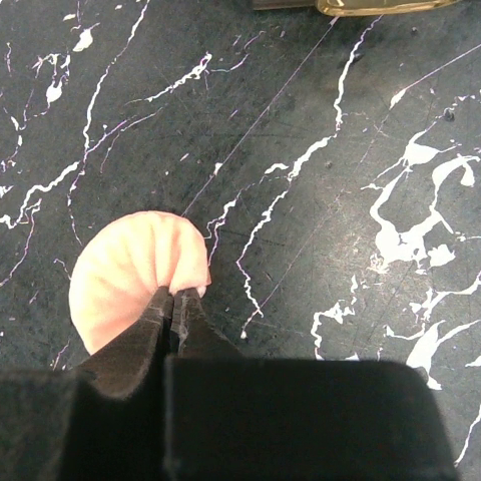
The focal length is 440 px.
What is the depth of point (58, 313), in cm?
16.5
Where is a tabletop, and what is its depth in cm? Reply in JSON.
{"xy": [424, 150], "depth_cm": 14.1}
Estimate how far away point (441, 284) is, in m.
0.14
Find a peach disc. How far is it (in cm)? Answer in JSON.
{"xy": [138, 271], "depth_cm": 14.9}
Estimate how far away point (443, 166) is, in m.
0.14
